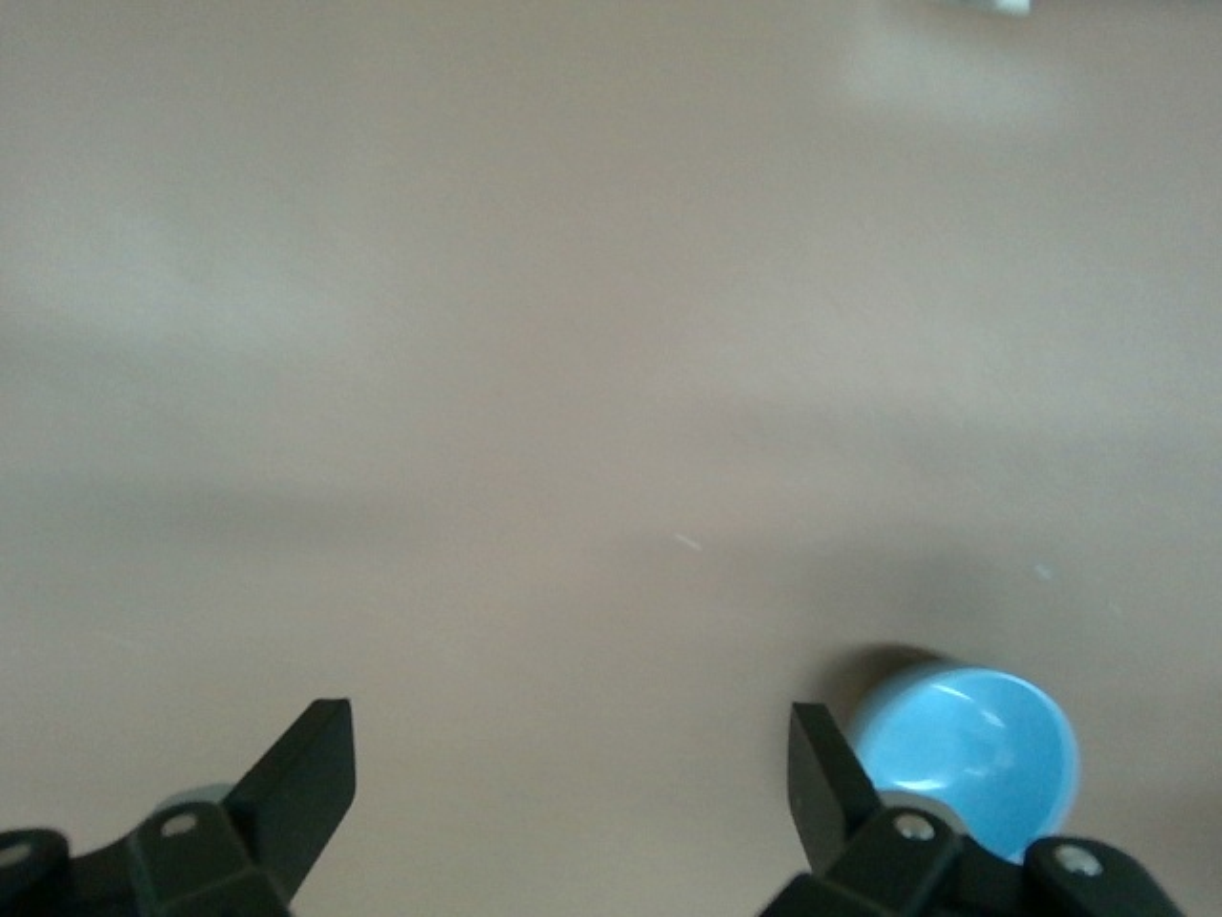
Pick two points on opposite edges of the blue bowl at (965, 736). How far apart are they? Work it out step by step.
Physical size ≈ 13.8 cm
Edge pixels: (873, 692), (1072, 800)
Size in the image = √((1072 − 873)² + (800 − 692)²) = 226 px
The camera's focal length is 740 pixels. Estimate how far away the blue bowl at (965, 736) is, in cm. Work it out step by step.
Depth = focal length × physical size ÷ size in the image = 740 × 13.8 ÷ 226 = 45.2 cm
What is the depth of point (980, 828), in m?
0.461
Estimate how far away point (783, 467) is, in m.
0.447
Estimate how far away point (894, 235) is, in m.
0.433
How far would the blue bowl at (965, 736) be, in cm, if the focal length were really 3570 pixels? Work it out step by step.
Depth = focal length × physical size ÷ size in the image = 3570 × 13.8 ÷ 226 = 218.0 cm
